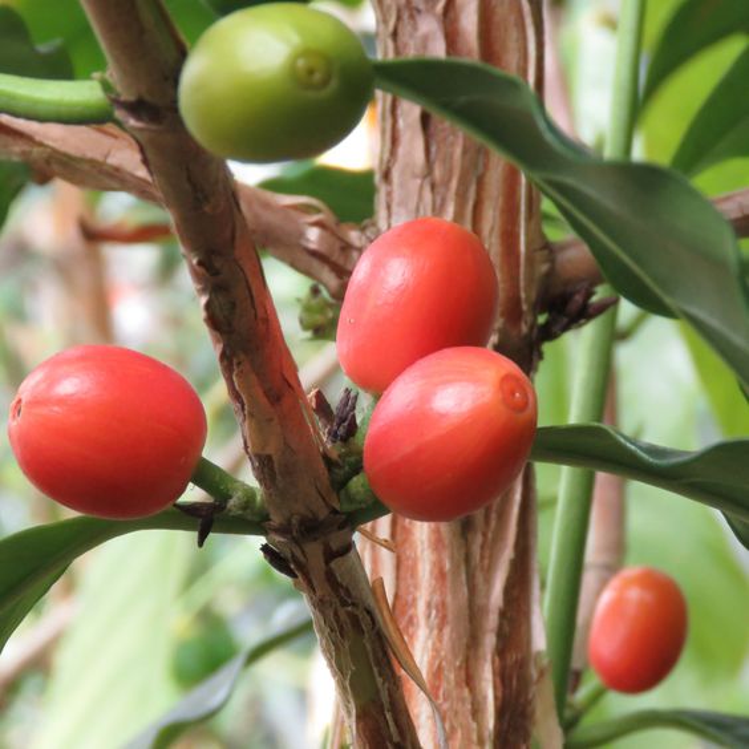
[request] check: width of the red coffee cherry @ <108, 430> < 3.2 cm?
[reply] Yes
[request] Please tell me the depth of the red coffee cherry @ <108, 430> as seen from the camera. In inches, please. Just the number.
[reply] 5.6
